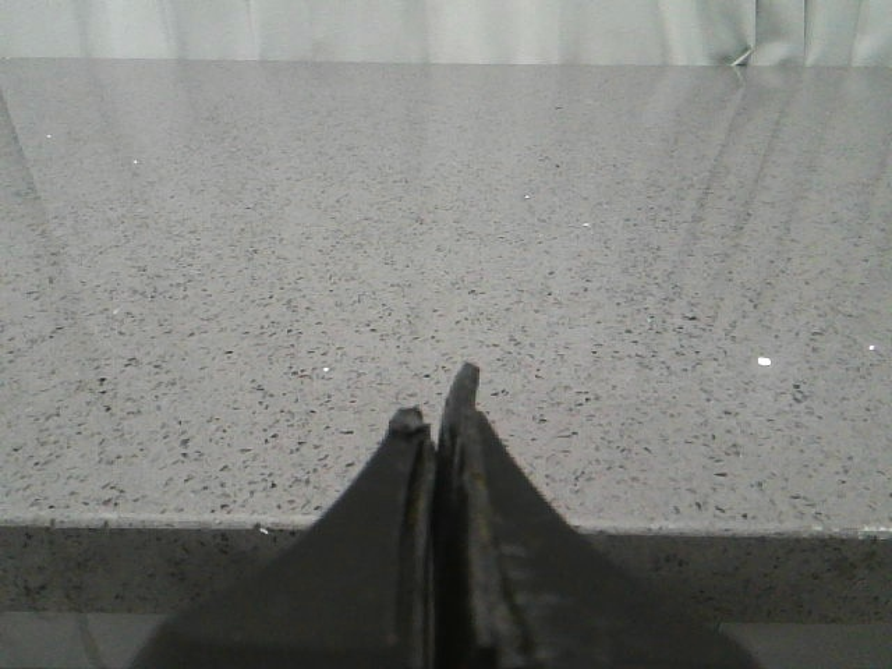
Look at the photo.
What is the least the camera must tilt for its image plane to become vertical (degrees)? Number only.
32
